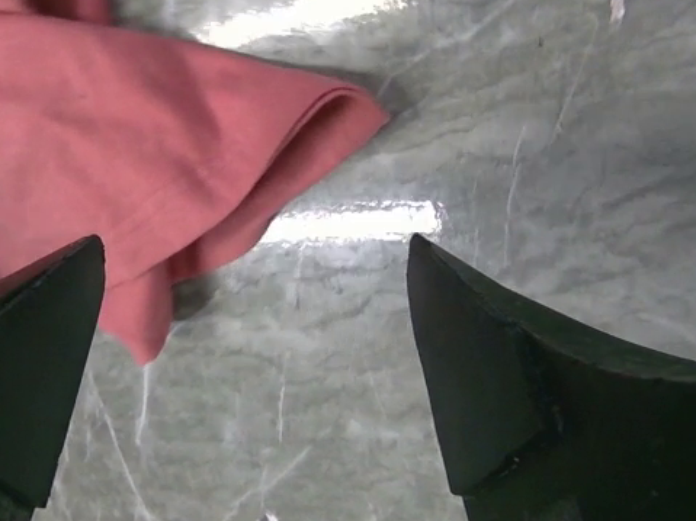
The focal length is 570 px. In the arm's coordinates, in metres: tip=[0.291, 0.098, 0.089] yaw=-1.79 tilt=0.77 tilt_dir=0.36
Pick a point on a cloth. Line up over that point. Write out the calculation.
Cloth: at (15, 125)
Going straight down, the gripper lands at: (354, 187)
Error right in the picture ~ -0.134 m
Error up in the picture ~ 0.019 m
Picture right, in the arm's axes = (cos(yaw), sin(yaw)) = (cos(-1.79), sin(-1.79)) = (-0.217, -0.976)
Picture up, in the arm's axes = (-sin(yaw), cos(yaw)) = (0.976, -0.217)
Move = error right * picture right + error up * picture up = -0.134 * (-0.217, -0.976) + 0.019 * (0.976, -0.217) = (0.048, 0.127) m
Goal = tip + move = (0.291, 0.098) + (0.048, 0.127) = (0.339, 0.225) m
Length of the move = sqrt(0.048**2 + 0.127**2) = 0.136 m
Already lined up (within 0.02 m)? 0.136 >= 0.02, so no
